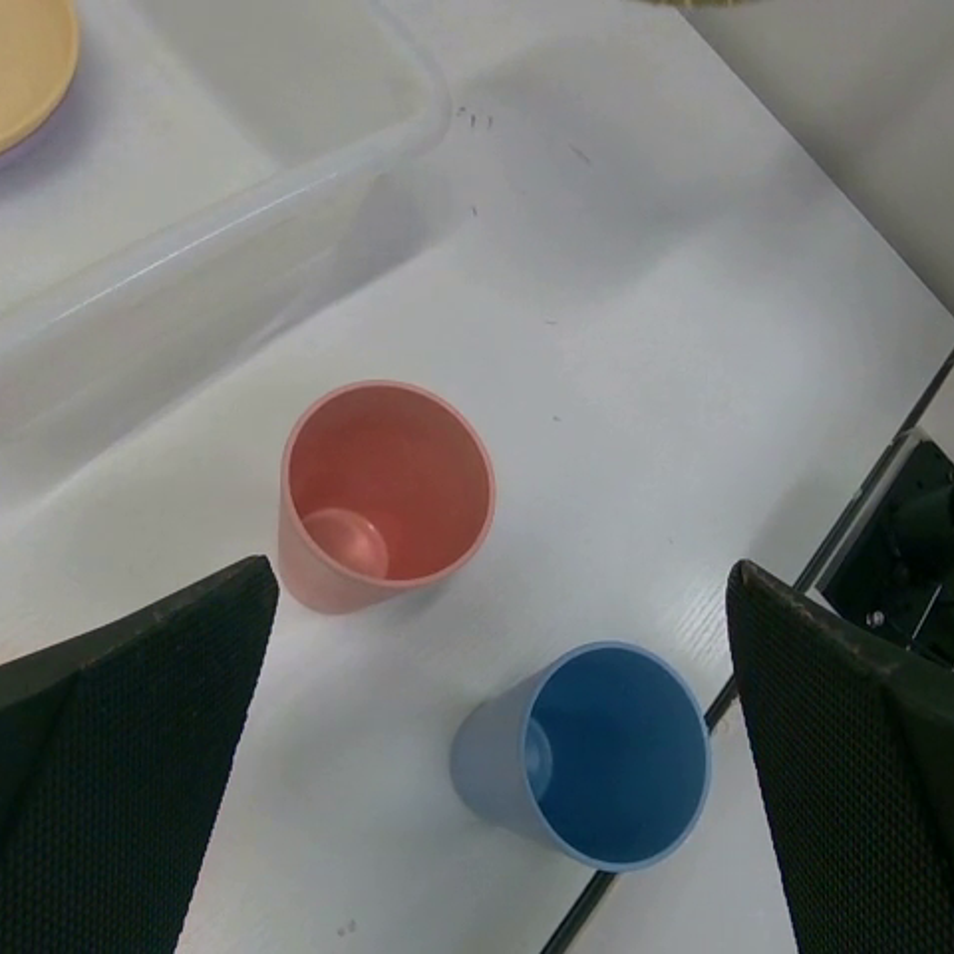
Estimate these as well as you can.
Operator: If the pink cup seen at (x=388, y=485) tows the blue cup seen at (x=587, y=760) behind it, which way is the pair heading in the image, left or right?
Robot: left
Operator: If the blue cup seen at (x=587, y=760) were pushed directly away from the pink cup seen at (x=388, y=485), would it move to the right or left in the image?
Robot: right
Operator: Scrolling through this picture from its lower end, which of the blue cup seen at (x=587, y=760) or the pink cup seen at (x=388, y=485) do you come across first?
Robot: the blue cup
Operator: With y measured upward from the image's bottom edge, is the y of the blue cup seen at (x=587, y=760) greater than the y of the pink cup seen at (x=388, y=485)?
Robot: no
